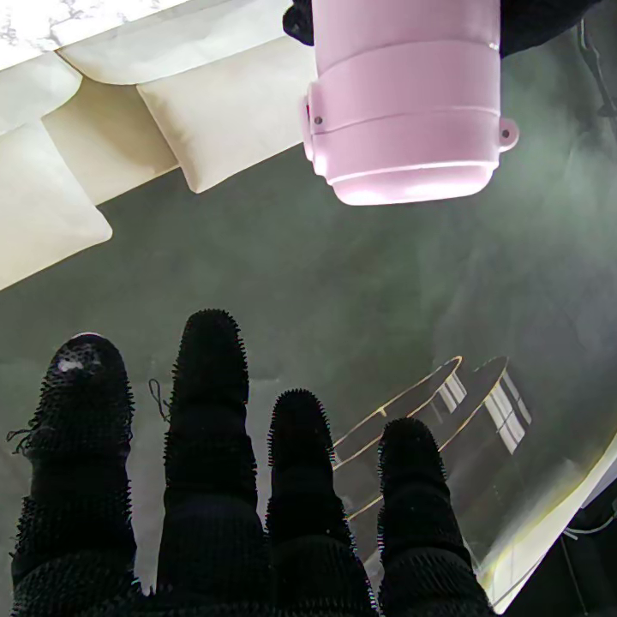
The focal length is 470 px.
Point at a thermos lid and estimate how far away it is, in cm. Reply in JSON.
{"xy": [407, 128], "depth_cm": 15.4}
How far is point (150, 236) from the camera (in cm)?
60.3
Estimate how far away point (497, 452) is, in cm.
87.9
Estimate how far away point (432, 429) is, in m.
0.821
